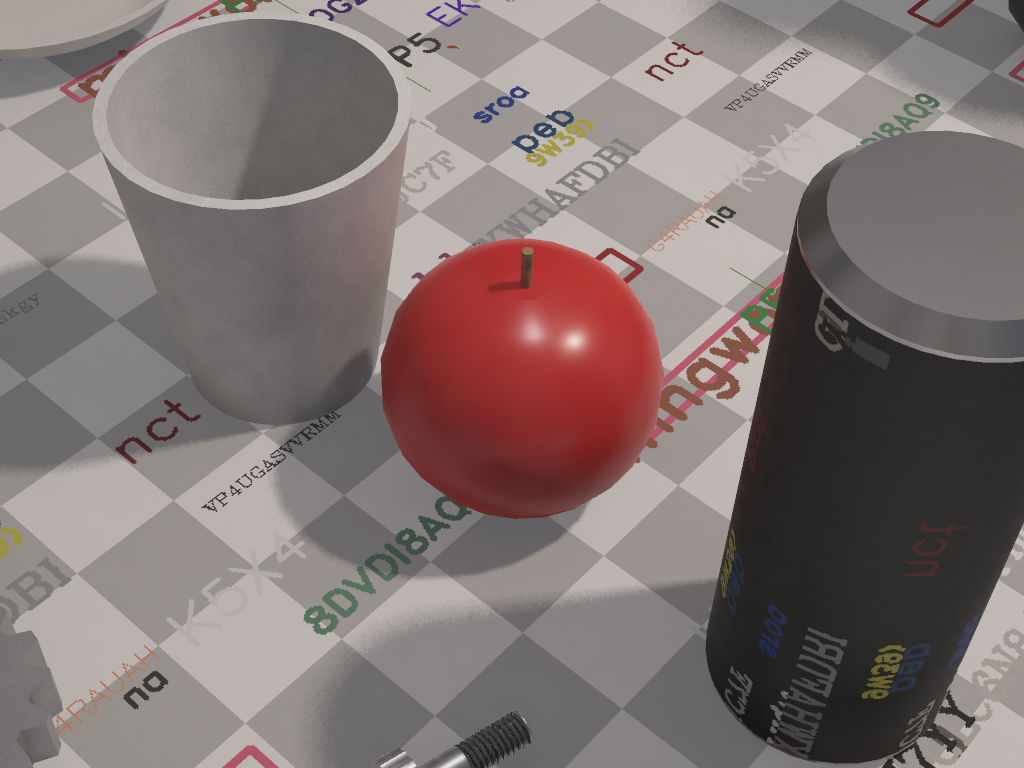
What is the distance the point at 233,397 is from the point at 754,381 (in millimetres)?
134

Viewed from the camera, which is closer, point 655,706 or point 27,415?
point 655,706

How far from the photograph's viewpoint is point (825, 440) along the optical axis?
26.3 centimetres

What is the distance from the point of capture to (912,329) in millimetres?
237

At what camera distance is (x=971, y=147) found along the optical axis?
26.2 centimetres

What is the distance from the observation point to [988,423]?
0.247m

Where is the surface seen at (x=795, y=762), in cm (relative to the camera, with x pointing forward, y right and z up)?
(33.4, 6.0, -8.1)

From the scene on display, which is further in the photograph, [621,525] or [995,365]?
[621,525]

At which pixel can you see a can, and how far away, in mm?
(878,450), 256 mm

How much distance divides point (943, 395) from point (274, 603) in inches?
6.84

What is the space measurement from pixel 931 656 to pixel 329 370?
15.9cm

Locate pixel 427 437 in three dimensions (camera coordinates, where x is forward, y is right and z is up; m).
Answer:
(0.344, -0.019, -0.012)

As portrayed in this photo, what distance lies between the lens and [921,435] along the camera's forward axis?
25.0 cm

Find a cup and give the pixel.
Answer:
(275, 263)

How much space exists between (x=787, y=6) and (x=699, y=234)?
119mm

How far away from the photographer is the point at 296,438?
39.0cm

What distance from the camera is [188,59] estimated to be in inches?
14.57

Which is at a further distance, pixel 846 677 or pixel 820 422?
pixel 846 677

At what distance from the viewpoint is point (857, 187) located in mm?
255
